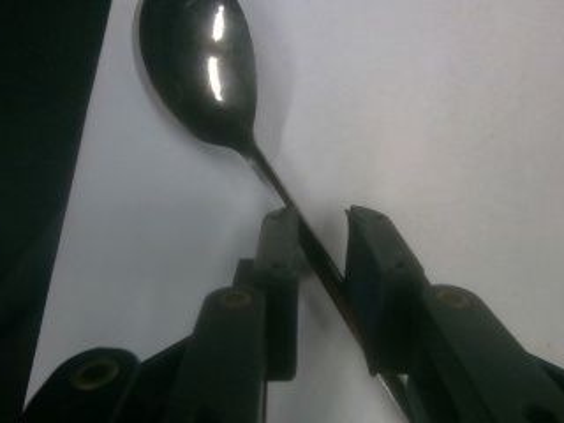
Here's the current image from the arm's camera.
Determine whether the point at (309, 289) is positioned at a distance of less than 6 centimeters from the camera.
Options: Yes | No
No
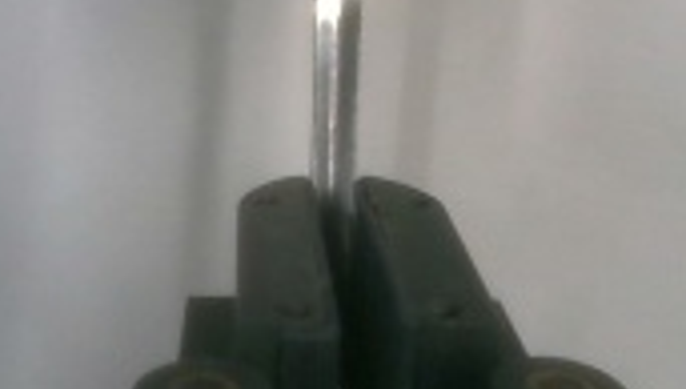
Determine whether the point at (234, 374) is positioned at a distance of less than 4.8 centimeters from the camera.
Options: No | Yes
No
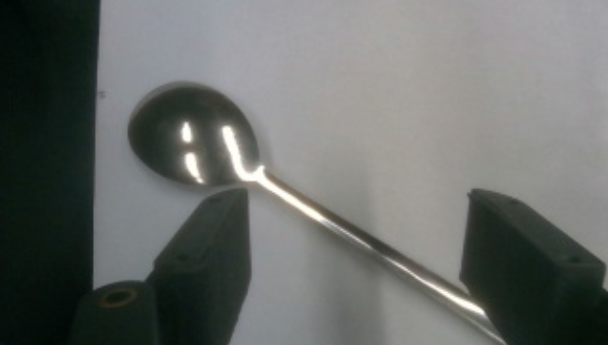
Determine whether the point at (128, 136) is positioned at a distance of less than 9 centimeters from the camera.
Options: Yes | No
No
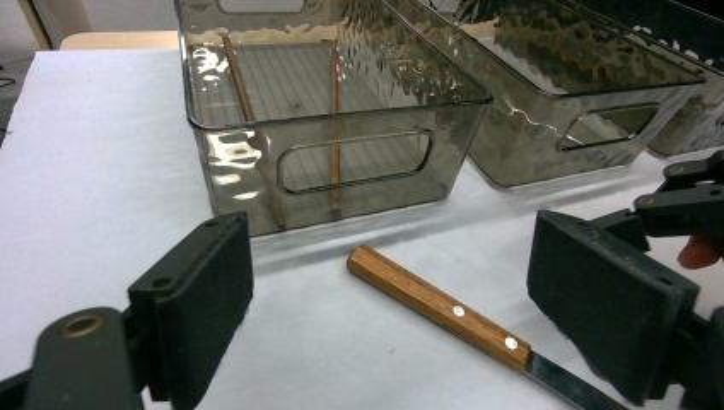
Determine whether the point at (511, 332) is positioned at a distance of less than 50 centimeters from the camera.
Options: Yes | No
Yes
